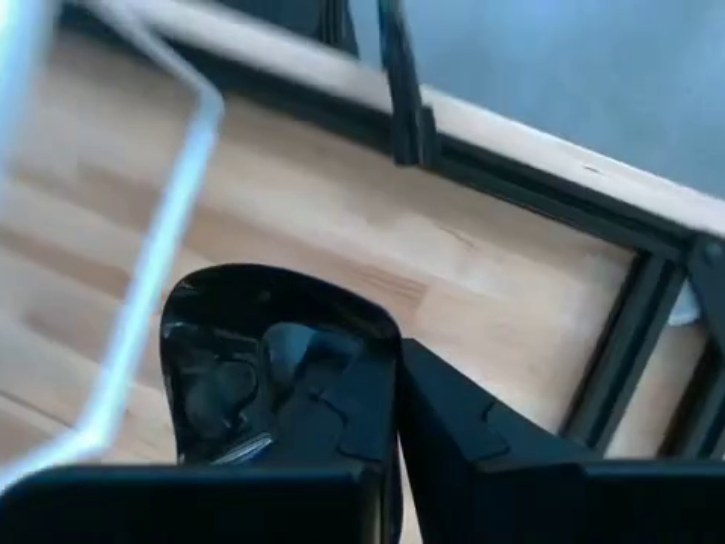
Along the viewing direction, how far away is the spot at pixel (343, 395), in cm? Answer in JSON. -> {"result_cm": 7.6}
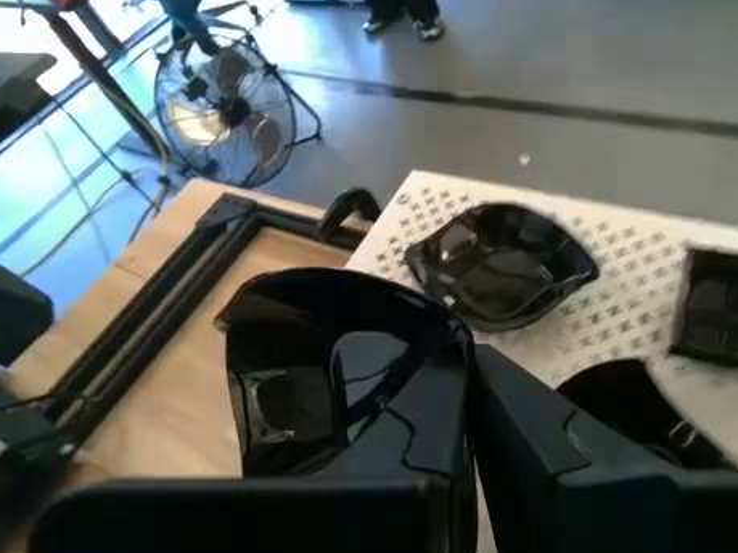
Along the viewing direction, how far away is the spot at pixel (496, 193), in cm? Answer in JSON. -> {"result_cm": 35.7}
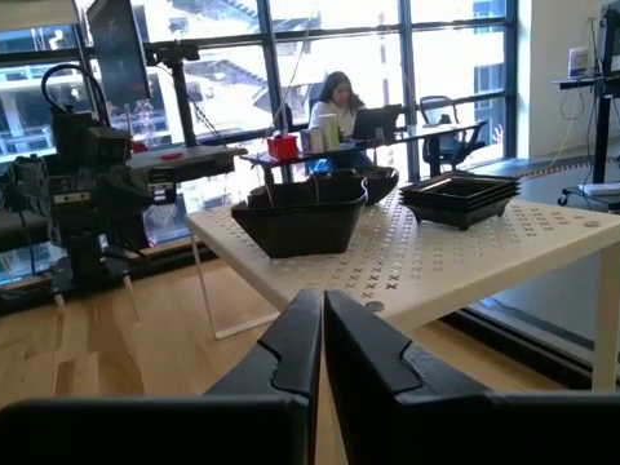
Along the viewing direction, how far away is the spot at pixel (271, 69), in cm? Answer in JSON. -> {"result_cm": 372.3}
